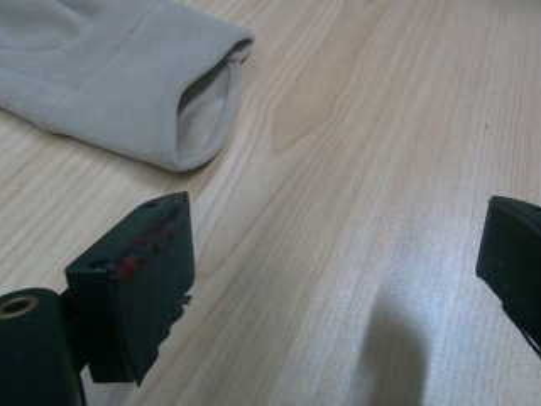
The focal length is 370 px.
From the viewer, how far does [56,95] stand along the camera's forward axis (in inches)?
6.09

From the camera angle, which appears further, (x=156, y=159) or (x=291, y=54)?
(x=291, y=54)

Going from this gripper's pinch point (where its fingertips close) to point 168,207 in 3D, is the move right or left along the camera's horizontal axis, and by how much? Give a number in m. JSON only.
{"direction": "left", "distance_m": 0.043}

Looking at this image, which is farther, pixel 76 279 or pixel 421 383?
pixel 421 383

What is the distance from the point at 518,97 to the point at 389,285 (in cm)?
12.9

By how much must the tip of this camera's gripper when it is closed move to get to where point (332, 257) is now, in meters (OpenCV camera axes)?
(0.002, 0.011, 0.014)

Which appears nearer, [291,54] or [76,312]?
[76,312]

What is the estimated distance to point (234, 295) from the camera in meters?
0.12

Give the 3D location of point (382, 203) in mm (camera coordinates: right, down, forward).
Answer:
(43, 0, 138)

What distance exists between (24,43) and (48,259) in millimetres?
113

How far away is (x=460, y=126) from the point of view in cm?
16.2

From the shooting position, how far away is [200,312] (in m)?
0.12

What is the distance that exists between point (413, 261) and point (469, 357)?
3.4 centimetres

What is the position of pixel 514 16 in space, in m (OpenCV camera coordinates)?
(0.150, -0.115, 0.212)

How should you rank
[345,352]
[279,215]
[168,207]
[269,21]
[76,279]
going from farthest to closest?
[269,21] → [279,215] → [345,352] → [168,207] → [76,279]

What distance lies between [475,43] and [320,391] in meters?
0.20

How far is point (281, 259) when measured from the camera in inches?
4.93

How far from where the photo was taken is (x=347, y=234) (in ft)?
0.43

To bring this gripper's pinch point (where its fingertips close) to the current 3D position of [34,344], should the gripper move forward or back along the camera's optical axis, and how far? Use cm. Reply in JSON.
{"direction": "back", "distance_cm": 5.7}

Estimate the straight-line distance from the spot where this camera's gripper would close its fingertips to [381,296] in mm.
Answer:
30

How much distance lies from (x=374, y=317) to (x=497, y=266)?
44mm

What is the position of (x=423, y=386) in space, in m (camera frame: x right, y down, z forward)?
(0.045, 0.054, 0.105)

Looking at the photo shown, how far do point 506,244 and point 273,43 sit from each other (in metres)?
0.15

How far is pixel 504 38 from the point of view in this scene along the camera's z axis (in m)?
0.20

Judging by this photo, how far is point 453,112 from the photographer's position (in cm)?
16.6

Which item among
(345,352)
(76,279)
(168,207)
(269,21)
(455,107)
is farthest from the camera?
(269,21)

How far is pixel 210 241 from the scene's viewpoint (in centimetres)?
12.8
